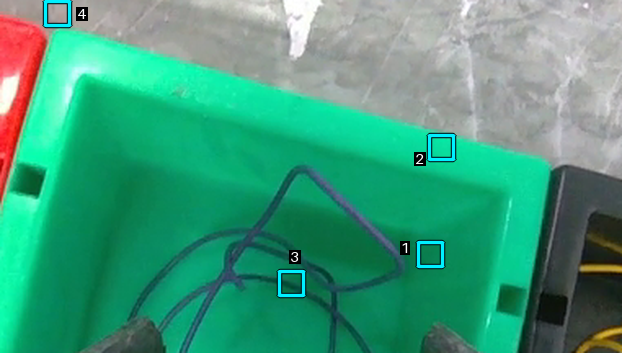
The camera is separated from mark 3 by twenty-three centimetres.
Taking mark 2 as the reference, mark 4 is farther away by eight centimetres.
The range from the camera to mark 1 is twenty-one centimetres.
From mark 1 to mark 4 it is fifteen centimetres.
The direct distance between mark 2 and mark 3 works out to nine centimetres.
